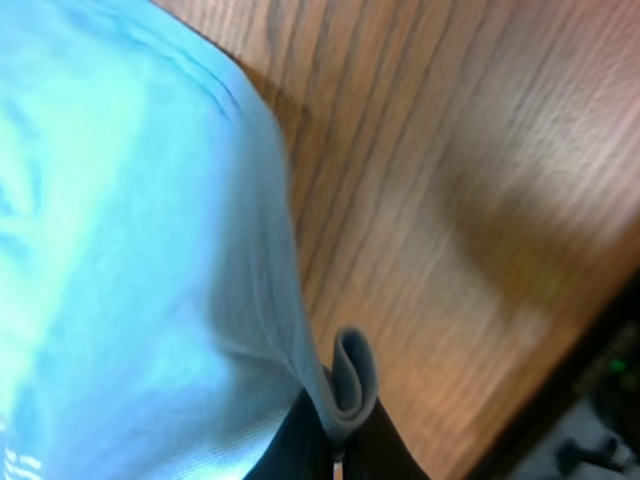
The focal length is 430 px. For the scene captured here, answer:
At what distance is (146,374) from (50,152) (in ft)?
0.392

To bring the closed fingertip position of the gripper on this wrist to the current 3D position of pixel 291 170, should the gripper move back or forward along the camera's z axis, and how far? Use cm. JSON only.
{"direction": "forward", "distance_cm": 9.1}

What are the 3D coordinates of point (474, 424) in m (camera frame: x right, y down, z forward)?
(0.091, 0.109, 0.252)

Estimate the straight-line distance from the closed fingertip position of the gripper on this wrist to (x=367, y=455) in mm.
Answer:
36

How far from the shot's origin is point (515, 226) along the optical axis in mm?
195

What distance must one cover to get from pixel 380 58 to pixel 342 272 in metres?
0.097

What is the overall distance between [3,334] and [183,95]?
0.532 ft

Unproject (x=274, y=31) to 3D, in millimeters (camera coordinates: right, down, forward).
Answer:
(-17, -77, 160)

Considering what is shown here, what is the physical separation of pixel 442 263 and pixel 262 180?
0.305ft

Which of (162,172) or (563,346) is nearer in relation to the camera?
(162,172)

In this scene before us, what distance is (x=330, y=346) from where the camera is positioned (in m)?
0.231

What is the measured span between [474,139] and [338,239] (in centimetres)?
7.3

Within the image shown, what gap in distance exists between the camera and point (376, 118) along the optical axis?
174 mm

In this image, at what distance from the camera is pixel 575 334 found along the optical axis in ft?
0.672

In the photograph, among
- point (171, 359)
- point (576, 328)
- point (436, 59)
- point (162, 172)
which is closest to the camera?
point (436, 59)

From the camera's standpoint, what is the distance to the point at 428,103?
0.561 ft

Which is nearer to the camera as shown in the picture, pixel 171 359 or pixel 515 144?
pixel 515 144

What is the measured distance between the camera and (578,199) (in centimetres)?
18.8

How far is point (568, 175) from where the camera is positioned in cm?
18.3

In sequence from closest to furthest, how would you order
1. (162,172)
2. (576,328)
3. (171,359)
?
(162,172) → (576,328) → (171,359)

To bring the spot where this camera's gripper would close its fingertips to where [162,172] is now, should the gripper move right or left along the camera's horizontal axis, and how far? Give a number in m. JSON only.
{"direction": "left", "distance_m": 0.070}

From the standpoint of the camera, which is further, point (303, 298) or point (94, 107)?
point (303, 298)

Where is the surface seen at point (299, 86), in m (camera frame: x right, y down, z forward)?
(-0.008, -0.060, 0.169)

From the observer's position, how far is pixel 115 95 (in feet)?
0.560

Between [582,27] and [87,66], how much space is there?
18.7 cm

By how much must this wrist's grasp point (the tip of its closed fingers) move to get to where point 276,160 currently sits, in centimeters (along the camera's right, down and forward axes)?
(-2.2, -6.8, 8.9)

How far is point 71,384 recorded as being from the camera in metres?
0.239
